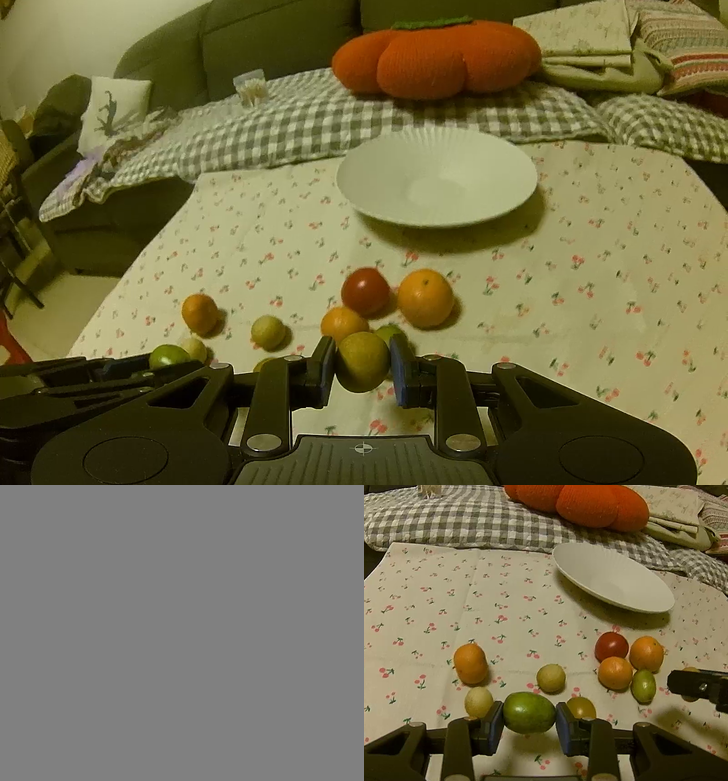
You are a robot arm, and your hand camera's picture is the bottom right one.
<question>Between the smooth green oval fruit at (529, 712) and pixel (616, 630), which is nearer the lens? Format: JSON</question>
<answer>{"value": "smooth green oval fruit at (529, 712)"}</answer>
<question>Where along the depth axis is pixel (399, 530), counting from the camera, in mm? Format: JSON</question>
<answer>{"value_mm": 408}</answer>
<question>What depth would a depth sensor at the camera report for pixel (422, 506), in mm? Format: JSON</question>
<answer>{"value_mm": 444}</answer>
<question>Tell me the distance from the camera to pixel (455, 491). (in mm) Format: JSON</question>
<answer>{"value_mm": 671}</answer>
<question>Pixel (583, 666) or pixel (369, 584), farther from camera? Format: JSON</question>
<answer>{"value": "pixel (369, 584)"}</answer>
